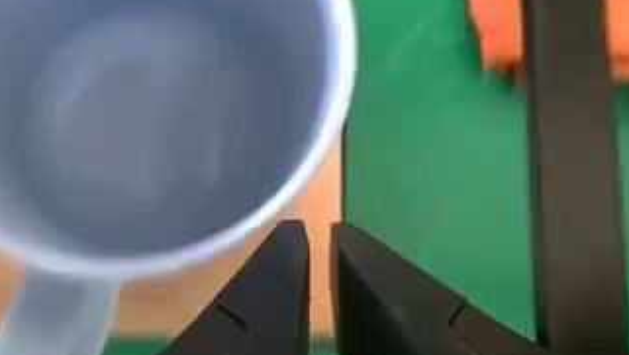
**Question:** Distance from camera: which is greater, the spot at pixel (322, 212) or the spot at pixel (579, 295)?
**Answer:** The spot at pixel (322, 212)

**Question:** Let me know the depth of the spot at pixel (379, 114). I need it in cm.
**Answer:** 26 cm

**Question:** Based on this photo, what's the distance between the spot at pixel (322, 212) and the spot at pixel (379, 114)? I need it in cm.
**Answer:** 7 cm

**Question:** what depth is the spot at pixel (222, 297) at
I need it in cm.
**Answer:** 8 cm

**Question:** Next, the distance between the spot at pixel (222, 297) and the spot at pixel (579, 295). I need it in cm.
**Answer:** 4 cm

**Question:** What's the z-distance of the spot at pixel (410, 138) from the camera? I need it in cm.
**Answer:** 26 cm

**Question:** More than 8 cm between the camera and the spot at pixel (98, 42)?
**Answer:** Yes

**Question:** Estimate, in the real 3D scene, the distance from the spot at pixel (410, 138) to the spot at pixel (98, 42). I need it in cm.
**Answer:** 14 cm

